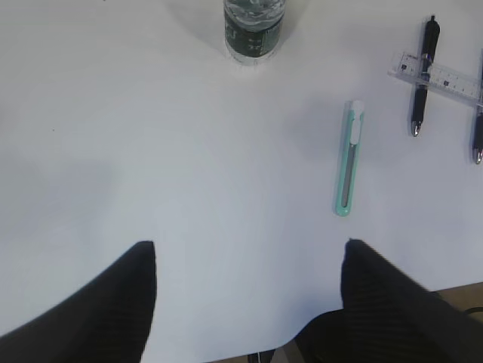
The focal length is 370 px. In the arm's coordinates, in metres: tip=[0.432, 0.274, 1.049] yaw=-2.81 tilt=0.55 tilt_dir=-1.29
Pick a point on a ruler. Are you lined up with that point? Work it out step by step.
Ruler: at (448, 82)
Spot straight below the gripper: (236, 246)
Error right in the picture: about 0.241 m
Error up in the picture: about 0.186 m
Picture right, in the arm's axes = (cos(yaw), sin(yaw)) = (cos(-2.81), sin(-2.81)) = (-0.946, -0.326)
Picture up, in the arm's axes = (-sin(yaw), cos(yaw)) = (0.326, -0.946)
Move = error right * picture right + error up * picture up = 0.241 * (-0.946, -0.326) + 0.186 * (0.326, -0.946) = (-0.167, -0.255) m
Goal = tip + move = (0.432, 0.274) + (-0.167, -0.255) = (0.265, 0.019) m
Length of the move = sqrt((-0.167)^2 + (-0.255)^2) = 0.305 m
Lined up (within 0.02 m)? 0.305 >= 0.02, so no
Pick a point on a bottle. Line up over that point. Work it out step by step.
Bottle: at (252, 20)
Spot straight below the gripper: (236, 246)
Error right in the picture: about 0.011 m
Error up in the picture: about 0.201 m
Picture right, in the arm's axes = (cos(yaw), sin(yaw)) = (cos(-2.81), sin(-2.81)) = (-0.946, -0.326)
Picture up, in the arm's axes = (-sin(yaw), cos(yaw)) = (0.326, -0.946)
Move = error right * picture right + error up * picture up = 0.011 * (-0.946, -0.326) + 0.201 * (0.326, -0.946) = (0.055, -0.194) m
Goal = tip + move = (0.432, 0.274) + (0.055, -0.194) = (0.487, 0.080) m
Length of the move = sqrt(0.055^2 + (-0.194)^2) = 0.202 m
Lined up before the move (within 0.02 m)? 0.202 >= 0.02, so no
